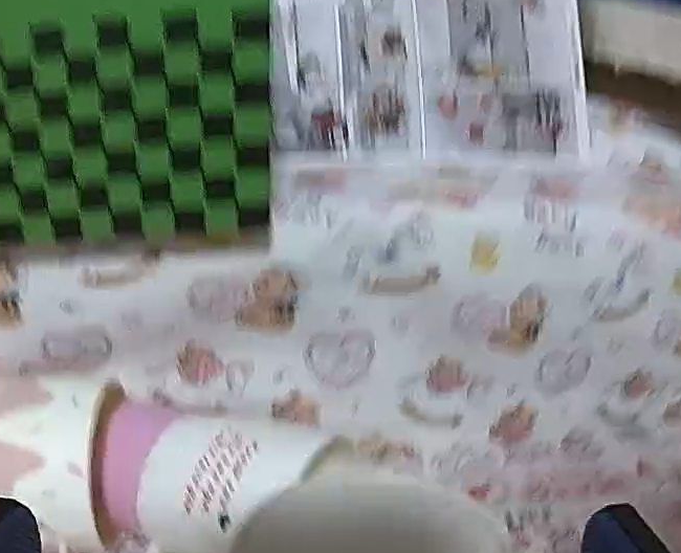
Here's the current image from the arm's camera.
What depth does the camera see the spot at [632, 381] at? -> 367 millimetres.
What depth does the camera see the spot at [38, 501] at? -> 230 millimetres.
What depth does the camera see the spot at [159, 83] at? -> 235 millimetres.
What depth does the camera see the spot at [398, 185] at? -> 329 millimetres.
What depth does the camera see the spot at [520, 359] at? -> 343 millimetres.
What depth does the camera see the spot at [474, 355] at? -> 337 millimetres.
